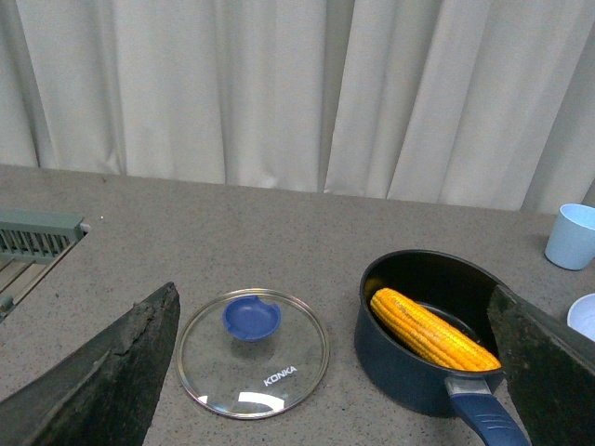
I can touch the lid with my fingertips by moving 6 cm left, 26 cm down and 21 cm forward.
